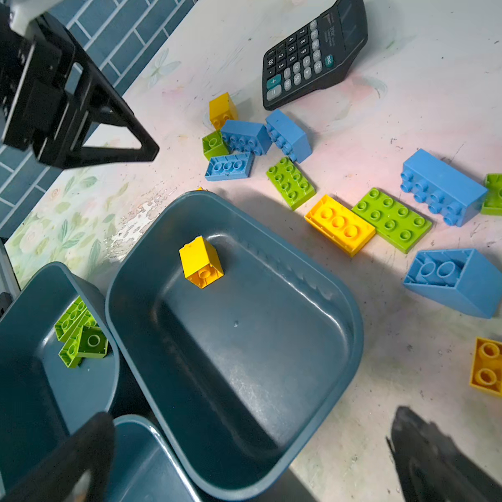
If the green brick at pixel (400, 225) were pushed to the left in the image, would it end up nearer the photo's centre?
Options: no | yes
yes
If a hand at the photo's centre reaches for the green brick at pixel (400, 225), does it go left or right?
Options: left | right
right
